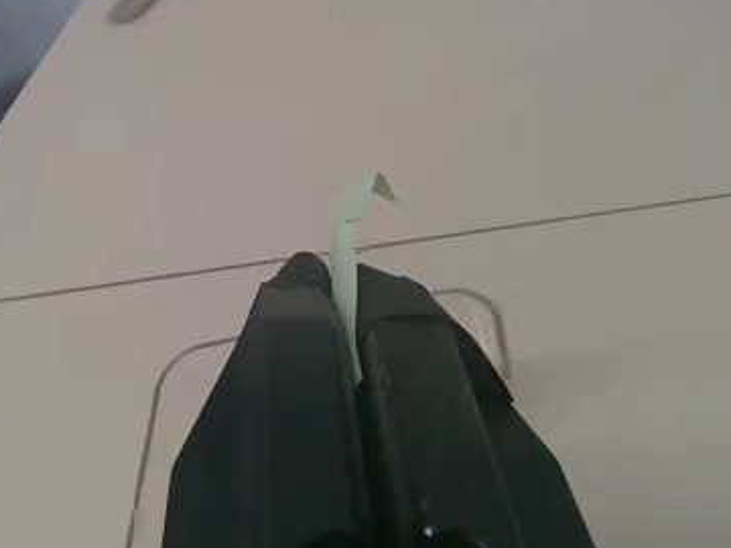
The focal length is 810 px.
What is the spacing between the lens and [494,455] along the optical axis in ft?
0.22

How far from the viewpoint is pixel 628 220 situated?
0.29 meters

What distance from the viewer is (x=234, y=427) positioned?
0.07m

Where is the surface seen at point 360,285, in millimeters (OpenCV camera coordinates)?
(-1, 1, 86)

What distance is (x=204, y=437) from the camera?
6.9cm

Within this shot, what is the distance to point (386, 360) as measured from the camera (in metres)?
0.07

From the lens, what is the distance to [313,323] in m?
0.08

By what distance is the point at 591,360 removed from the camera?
260mm

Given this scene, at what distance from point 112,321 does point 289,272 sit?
10.87 inches

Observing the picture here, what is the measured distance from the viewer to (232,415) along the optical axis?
6.9 centimetres

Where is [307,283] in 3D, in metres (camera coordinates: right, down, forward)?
(-0.006, 0.001, 0.088)

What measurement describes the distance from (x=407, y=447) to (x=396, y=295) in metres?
0.02

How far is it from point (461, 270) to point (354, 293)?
0.22 meters

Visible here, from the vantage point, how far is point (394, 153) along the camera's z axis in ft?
1.19

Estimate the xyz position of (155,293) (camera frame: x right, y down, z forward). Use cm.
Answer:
(-9.4, 0.9, 35.1)
